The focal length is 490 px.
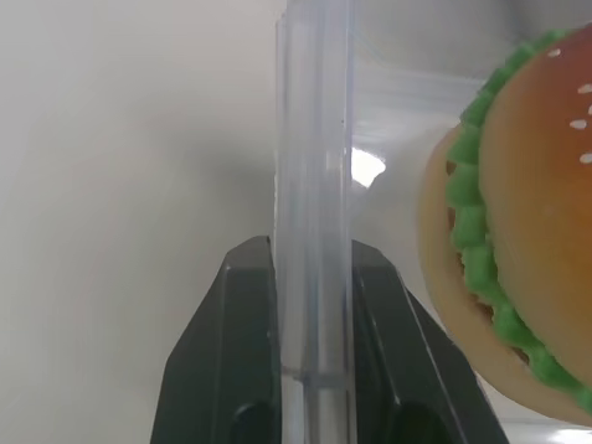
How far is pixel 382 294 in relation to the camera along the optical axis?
0.075 metres

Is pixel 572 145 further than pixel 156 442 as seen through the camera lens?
Yes

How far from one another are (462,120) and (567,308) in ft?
0.179

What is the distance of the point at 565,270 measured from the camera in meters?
0.084

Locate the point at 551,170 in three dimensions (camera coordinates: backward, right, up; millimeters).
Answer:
(-87, 44, 9)

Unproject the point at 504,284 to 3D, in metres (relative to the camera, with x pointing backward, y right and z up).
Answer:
(-0.100, 0.041, -0.012)

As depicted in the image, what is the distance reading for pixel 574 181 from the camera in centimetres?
8.2

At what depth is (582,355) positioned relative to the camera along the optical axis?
8.9 cm

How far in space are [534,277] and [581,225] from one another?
15 mm

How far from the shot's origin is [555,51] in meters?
0.100

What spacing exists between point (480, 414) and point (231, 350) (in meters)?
0.032

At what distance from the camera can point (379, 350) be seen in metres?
0.066

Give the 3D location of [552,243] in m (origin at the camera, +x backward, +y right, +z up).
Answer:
(-0.085, 0.043, -0.004)

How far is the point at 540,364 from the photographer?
0.333 feet

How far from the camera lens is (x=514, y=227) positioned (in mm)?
95

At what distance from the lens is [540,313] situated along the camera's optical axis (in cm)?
9.2

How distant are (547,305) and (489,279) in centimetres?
1.4

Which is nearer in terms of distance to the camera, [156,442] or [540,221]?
[156,442]

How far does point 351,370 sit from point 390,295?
0.012 meters
